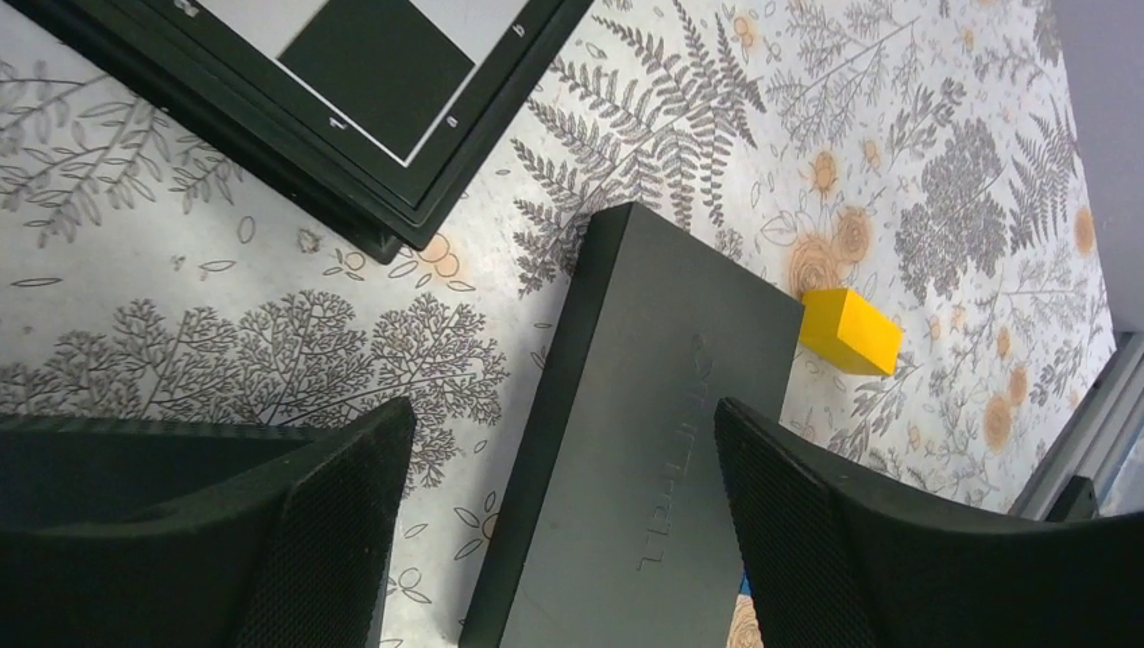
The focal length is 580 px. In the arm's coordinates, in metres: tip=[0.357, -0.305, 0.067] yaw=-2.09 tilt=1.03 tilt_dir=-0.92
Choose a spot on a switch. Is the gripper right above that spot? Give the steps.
Switch: pixel (663, 419)
Where the gripper would land: (481, 391)
Gap right in the image ≈ 0.057 m
Gap up in the image ≈ -0.010 m
Image right, in the arm's axes = (cos(yaw), sin(yaw)) = (cos(-2.09), sin(-2.09)) = (-0.496, -0.868)
Image up, in the arm's axes = (-sin(yaw), cos(yaw)) = (0.868, -0.496)
Move = gap right × image right + gap up × image up = 0.057 × (-0.496, -0.868) + (-0.010) × (0.868, -0.496) = (-0.037, -0.045) m
Goal = tip + move = (0.357, -0.305) + (-0.037, -0.045) = (0.320, -0.350) m
Distance to move = √((-0.037)² + (-0.045)²) = 0.058 m
Lined up (within 0.02 m)? 0.058 ≥ 0.02, so no
